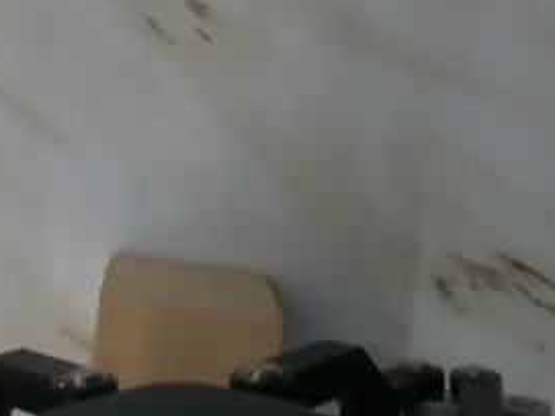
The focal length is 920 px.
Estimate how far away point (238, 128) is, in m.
0.352
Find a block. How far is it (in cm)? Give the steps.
Location: (191, 320)
Edge pixels: (99, 318), (282, 341)
Size in pixels = √((282 - 99)² + (341 - 318)²) = 184 px
True size ≈ 5.9 cm
Depth = focal length · true size / size in pixels = 920 · 5.9 / 184 = 29.5 cm
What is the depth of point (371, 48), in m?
0.352
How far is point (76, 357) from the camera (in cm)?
35.3
